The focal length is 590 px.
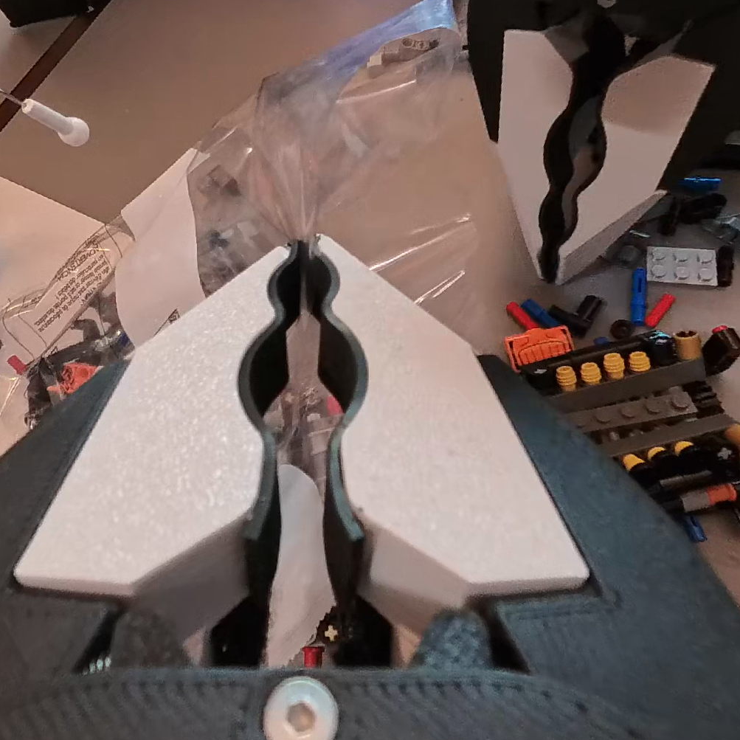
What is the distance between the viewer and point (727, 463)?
19.7 centimetres

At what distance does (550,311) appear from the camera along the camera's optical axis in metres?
0.25

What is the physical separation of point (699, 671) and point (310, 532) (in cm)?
17.3

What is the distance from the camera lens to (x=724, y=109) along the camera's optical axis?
0.17m

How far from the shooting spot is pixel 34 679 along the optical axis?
55mm

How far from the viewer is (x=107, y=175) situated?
12.74 inches

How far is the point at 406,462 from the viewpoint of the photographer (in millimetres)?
80

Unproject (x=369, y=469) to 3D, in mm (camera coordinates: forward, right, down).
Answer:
(78, -1, 12)

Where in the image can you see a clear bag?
[333,134]

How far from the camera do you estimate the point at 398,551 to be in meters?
0.07

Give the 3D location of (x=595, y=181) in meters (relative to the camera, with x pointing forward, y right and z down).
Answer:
(0.202, 0.073, -0.064)

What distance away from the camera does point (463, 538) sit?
0.235ft
